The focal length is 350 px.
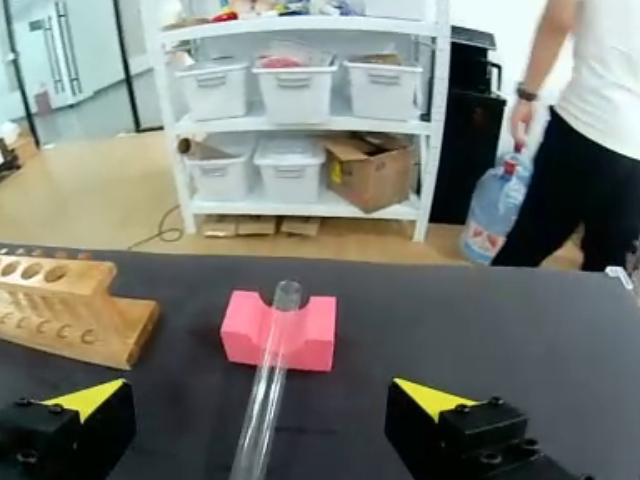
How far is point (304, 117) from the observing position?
4.207 feet

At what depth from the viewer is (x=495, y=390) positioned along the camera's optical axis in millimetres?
232

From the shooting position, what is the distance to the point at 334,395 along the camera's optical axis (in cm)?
23.2

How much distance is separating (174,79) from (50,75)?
327.7 cm

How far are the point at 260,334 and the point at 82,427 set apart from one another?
18.8 centimetres

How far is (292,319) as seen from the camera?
0.26 m

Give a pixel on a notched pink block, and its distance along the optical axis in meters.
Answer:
(280, 332), 0.251 meters

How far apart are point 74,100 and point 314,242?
3.49m

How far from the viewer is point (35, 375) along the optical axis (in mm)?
213

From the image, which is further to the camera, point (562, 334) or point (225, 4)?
point (225, 4)

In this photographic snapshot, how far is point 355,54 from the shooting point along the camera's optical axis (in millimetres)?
1612

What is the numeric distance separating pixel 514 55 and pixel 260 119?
4.642 ft

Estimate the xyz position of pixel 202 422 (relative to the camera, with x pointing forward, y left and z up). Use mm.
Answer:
(207, 77, -125)

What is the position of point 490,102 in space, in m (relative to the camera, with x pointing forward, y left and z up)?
(1.398, -0.799, 0.631)

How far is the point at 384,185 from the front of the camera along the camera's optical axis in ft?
5.00

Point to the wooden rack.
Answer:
[52,302]

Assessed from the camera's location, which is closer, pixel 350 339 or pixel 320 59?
pixel 350 339

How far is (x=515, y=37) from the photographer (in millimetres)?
1447

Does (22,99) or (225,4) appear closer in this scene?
(225,4)
